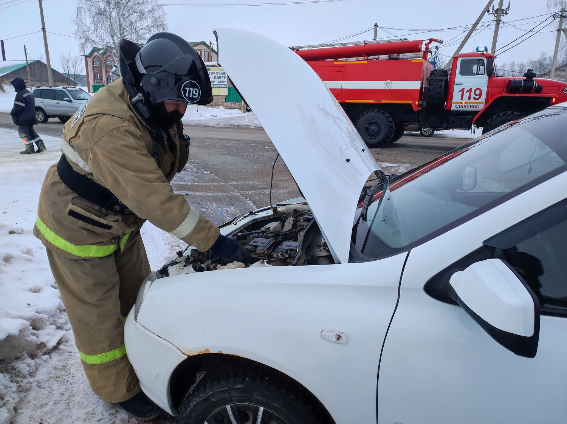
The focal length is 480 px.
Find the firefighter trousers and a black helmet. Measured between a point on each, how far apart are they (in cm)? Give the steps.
Firefighter trousers: pixel (103, 313), depth ≈ 209.9 cm
Black helmet: pixel (165, 71), depth ≈ 196.1 cm
Difference in the image plane ≈ 106.6 cm
Depth difference = 209.9 - 196.1 = 13.8 cm
Total distance = √(difference in the image plane² + depth difference²) = √(106.6² + 13.8²) = 107.5 cm
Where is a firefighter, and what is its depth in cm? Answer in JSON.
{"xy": [121, 202], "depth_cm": 205.1}
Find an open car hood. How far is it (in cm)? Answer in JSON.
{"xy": [301, 129], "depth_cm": 176.6}
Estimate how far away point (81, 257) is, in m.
2.044
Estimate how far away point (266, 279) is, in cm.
165.6
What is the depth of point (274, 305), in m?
1.598
